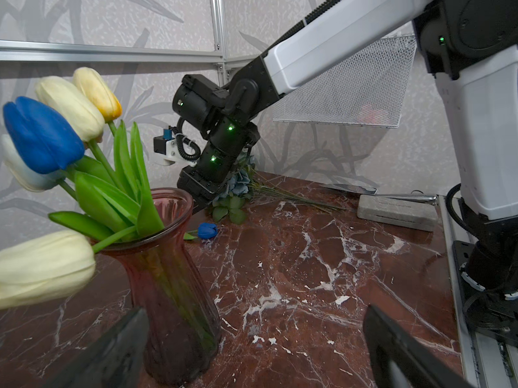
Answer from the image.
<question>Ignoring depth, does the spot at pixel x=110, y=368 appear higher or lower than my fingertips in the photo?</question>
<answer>Lower</answer>
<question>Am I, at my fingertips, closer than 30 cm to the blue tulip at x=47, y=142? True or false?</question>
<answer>True</answer>
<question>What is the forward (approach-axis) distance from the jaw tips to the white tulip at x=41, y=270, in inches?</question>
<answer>About 0.6 in</answer>
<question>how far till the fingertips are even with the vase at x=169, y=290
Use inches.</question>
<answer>About 3.8 in</answer>
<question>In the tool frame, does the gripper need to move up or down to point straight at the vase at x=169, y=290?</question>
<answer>Down</answer>
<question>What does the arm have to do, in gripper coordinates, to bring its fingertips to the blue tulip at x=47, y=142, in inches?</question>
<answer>4.8 in to the left, 2.2 in up, 2.6 in forward</answer>
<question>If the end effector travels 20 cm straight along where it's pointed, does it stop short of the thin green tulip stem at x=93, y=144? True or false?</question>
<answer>False</answer>
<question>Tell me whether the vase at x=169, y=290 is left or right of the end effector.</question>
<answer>Left</answer>
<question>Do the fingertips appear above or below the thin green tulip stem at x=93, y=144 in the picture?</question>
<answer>Below</answer>
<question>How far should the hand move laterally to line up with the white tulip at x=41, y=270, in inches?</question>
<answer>4.1 in to the left</answer>
